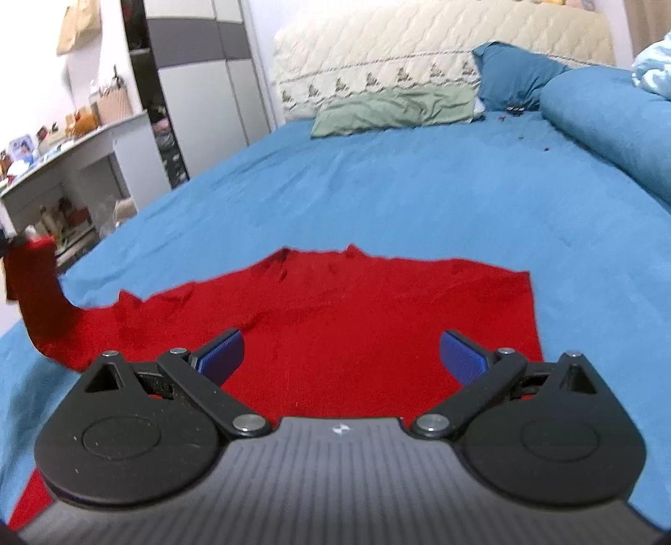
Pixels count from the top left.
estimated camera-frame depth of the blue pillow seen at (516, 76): 0.925 metres
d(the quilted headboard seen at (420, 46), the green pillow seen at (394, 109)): 0.474 metres
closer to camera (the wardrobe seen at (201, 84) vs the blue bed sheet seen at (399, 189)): the blue bed sheet
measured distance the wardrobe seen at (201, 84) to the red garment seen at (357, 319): 1.480 metres
